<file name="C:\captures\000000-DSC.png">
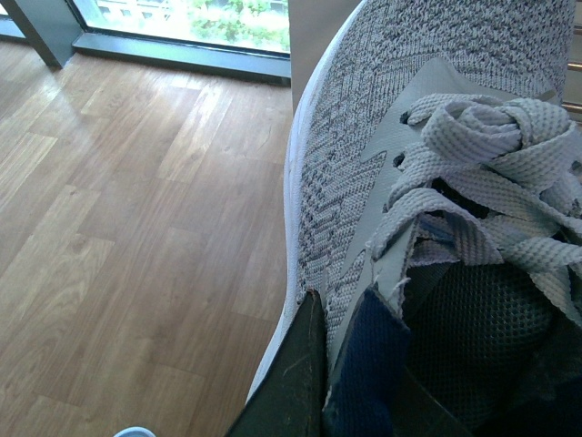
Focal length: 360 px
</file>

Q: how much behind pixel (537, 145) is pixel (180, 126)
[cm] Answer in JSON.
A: {"result_cm": 91.2}
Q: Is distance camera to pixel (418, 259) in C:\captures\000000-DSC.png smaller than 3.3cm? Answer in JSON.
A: {"result": false}
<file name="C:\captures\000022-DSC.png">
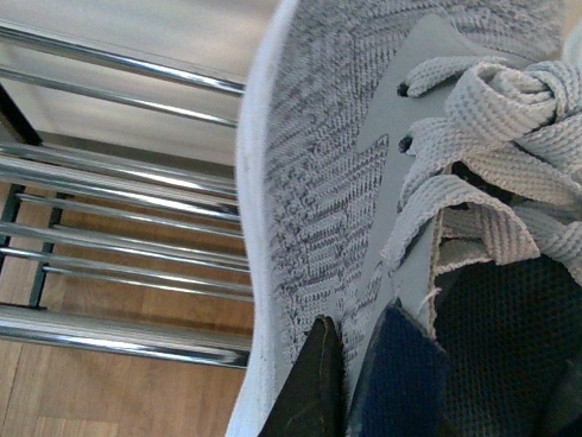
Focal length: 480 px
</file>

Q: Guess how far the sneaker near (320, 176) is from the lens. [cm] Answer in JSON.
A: {"result_cm": 11.2}
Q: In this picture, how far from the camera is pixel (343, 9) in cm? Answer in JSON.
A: {"result_cm": 12.5}
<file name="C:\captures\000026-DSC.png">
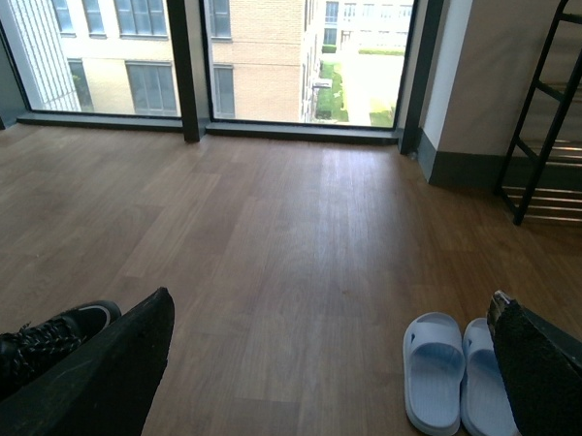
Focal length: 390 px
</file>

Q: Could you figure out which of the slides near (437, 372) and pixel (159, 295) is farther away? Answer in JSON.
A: {"result": "slides near (437, 372)"}
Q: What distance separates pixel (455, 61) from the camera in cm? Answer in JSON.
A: {"result_cm": 8.8}
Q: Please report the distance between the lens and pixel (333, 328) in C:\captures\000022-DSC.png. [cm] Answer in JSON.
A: {"result_cm": 8.7}
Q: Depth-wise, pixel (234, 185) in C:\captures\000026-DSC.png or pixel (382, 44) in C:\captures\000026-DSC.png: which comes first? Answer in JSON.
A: {"result": "pixel (234, 185) in C:\\captures\\000026-DSC.png"}
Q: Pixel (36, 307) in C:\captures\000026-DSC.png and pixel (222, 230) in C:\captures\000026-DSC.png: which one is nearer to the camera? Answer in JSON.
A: {"result": "pixel (36, 307) in C:\\captures\\000026-DSC.png"}
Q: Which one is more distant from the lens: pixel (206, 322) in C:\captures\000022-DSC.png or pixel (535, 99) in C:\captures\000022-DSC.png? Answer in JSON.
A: {"result": "pixel (206, 322) in C:\\captures\\000022-DSC.png"}
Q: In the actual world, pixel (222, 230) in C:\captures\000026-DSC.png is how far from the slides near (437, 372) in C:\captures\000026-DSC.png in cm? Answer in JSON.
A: {"result_cm": 4.9}
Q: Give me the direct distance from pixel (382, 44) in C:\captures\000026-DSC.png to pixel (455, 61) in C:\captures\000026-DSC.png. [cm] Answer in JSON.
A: {"result_cm": 5.3}
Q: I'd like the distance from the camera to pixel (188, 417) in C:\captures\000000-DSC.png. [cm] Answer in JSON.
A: {"result_cm": 61.2}
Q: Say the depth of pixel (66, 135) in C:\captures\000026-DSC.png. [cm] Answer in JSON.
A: {"result_cm": 12.9}
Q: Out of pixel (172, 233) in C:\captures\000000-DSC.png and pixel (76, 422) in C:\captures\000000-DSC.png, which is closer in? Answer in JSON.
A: {"result": "pixel (76, 422) in C:\\captures\\000000-DSC.png"}
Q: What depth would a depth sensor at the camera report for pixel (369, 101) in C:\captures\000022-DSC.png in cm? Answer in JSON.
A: {"result_cm": 11.1}
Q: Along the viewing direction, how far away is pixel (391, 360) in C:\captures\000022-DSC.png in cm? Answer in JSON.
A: {"result_cm": 6.4}
